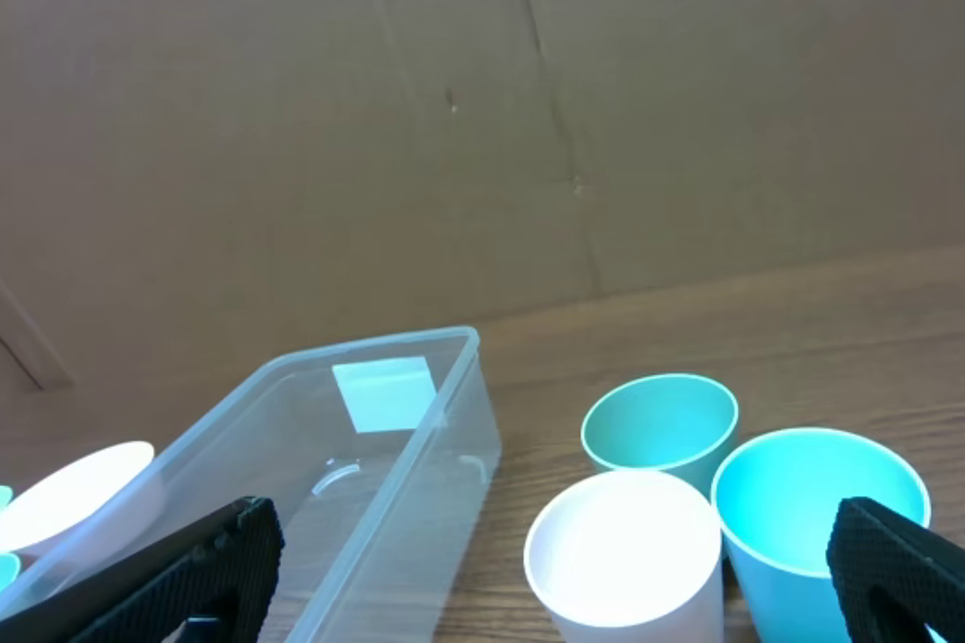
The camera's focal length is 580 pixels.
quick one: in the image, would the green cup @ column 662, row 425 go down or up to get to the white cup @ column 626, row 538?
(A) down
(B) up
A
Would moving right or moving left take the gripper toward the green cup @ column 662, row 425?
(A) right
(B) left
A
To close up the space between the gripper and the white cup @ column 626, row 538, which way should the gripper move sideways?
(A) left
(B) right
B
